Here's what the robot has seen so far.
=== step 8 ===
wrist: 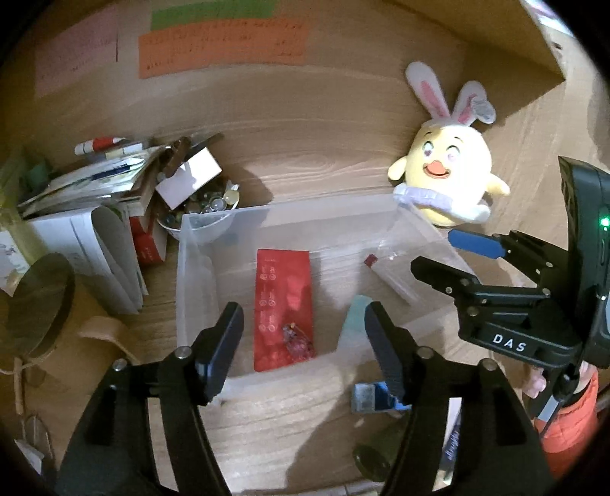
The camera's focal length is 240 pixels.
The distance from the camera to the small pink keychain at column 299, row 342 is 19.5 cm.
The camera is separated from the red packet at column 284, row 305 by 21.3 cm.
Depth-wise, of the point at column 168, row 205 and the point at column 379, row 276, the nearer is the point at column 168, row 205.
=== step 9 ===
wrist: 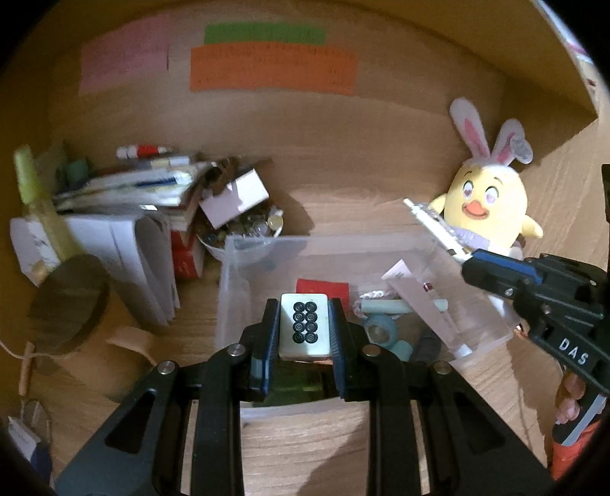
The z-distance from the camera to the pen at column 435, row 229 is 15.2 cm.
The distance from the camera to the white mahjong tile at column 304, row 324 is 11.1 cm.
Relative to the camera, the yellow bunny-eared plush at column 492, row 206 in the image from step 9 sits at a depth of 25.7 cm.
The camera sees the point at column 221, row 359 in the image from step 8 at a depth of 7.9 cm.
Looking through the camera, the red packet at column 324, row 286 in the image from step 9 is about 24.1 cm away.
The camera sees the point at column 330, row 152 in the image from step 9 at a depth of 30.4 cm.
